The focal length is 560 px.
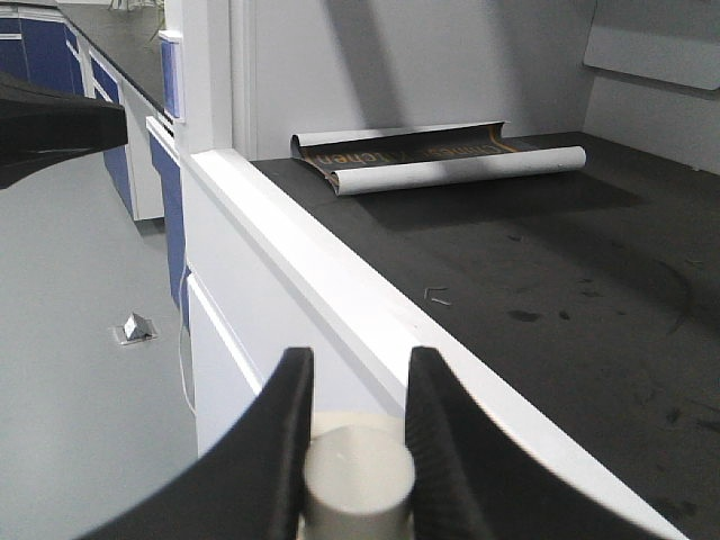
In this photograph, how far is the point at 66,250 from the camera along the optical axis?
2.272 m

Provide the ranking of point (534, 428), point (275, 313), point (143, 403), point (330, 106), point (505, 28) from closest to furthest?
point (534, 428)
point (275, 313)
point (330, 106)
point (505, 28)
point (143, 403)

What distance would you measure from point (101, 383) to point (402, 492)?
1714mm

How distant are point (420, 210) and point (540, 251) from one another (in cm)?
16.0

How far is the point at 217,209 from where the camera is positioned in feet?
2.348

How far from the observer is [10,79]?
0.280 m

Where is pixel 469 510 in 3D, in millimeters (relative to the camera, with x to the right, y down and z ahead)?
(13, 32, 68)

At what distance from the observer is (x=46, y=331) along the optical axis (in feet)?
5.880

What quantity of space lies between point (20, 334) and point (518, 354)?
1.791 metres

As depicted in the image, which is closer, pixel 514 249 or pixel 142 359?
pixel 514 249

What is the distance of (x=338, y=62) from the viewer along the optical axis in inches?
31.87

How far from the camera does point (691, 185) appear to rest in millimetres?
901

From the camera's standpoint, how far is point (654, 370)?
0.444 metres

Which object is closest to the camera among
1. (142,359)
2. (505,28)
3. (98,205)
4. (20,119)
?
(20,119)

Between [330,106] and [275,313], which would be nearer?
[275,313]

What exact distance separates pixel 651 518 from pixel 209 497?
29.9cm

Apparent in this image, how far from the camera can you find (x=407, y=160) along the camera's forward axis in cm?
87.9

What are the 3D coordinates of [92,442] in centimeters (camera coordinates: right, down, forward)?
(-67.3, 48.0, 140.1)

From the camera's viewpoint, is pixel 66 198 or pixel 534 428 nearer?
pixel 534 428

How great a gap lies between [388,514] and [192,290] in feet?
2.925

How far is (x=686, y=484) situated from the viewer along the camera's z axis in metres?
0.342

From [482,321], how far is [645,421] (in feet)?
0.482

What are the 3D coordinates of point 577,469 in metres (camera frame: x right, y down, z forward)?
(0.123, 0.124, 0.319)
